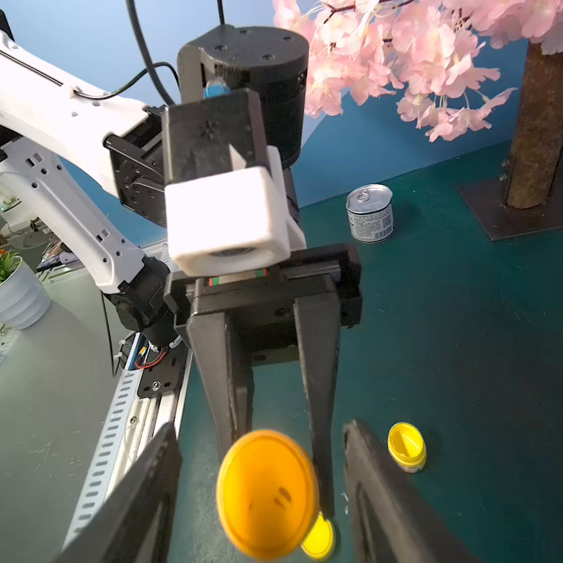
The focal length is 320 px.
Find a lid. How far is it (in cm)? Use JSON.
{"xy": [266, 477], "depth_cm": 10.1}
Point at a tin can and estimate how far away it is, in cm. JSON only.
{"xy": [369, 202], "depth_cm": 53.6}
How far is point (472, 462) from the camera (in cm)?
29.9
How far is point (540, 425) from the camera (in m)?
0.301
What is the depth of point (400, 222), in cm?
56.3
